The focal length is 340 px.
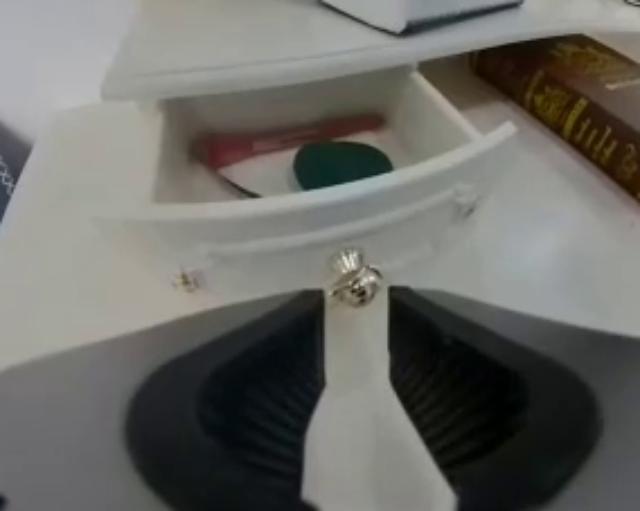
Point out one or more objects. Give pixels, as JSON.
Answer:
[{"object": "drawer", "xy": [305, 205]}]

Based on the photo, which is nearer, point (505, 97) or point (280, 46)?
point (280, 46)

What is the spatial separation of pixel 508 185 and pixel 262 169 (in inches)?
6.83

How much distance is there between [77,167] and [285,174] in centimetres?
16.7

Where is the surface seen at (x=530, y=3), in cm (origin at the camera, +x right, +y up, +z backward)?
(19.1, 21.2, -21.1)

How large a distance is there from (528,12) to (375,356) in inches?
10.79

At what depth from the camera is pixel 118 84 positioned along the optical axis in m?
0.133

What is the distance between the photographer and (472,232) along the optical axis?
20.1 centimetres

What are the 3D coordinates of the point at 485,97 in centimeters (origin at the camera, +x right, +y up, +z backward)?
(16.2, 14.4, -28.0)

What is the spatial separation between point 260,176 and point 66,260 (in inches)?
5.22

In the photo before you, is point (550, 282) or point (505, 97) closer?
point (550, 282)

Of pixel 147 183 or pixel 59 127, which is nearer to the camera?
pixel 147 183

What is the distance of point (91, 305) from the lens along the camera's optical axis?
0.179 meters

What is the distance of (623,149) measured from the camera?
0.624 ft

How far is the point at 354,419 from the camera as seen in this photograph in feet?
0.506

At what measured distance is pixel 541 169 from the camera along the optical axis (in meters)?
0.226

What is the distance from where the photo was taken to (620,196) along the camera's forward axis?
20.5cm

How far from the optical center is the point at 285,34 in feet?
0.511
